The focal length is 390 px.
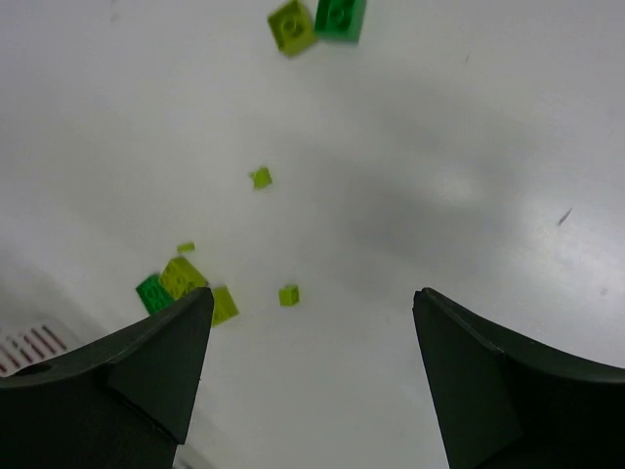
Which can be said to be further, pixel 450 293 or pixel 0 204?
pixel 0 204

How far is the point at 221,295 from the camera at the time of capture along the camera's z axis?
37.7 centimetres

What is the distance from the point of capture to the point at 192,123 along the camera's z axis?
380 mm

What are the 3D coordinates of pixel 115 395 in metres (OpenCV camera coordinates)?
(-0.041, 0.032, 0.077)

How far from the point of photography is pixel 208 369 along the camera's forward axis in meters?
0.412

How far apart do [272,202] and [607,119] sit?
0.854 ft

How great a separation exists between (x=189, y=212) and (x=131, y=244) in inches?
3.73

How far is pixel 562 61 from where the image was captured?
257mm

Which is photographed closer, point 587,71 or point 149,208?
point 587,71

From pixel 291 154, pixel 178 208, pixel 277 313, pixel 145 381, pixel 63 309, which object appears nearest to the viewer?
pixel 145 381

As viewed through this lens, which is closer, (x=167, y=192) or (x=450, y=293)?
(x=450, y=293)

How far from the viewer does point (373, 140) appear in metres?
0.313

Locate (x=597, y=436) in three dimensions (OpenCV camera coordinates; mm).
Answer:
(41, 29, 56)

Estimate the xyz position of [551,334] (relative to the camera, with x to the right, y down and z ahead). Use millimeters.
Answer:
(171, 70, 280)

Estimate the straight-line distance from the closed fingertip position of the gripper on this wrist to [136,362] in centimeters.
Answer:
7.4

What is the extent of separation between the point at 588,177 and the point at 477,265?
95 mm

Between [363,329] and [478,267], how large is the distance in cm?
11.0

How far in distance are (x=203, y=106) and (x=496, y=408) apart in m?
0.367

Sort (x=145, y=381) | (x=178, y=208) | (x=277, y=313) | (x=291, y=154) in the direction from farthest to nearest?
1. (x=178, y=208)
2. (x=277, y=313)
3. (x=291, y=154)
4. (x=145, y=381)

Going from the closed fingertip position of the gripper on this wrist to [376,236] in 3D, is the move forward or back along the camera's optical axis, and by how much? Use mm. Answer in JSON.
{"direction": "forward", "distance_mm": 173}

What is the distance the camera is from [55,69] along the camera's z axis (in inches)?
17.54

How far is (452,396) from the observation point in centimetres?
10.8

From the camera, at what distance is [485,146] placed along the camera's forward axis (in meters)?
0.282

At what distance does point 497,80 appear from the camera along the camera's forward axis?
273 mm

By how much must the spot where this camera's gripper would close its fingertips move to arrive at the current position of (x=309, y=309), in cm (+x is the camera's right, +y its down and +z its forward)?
(-0.7, 4.3, 20.7)

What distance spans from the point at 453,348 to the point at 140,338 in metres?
0.083

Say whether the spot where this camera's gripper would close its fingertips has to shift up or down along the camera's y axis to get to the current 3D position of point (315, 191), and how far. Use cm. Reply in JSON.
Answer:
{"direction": "up", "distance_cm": 6.3}
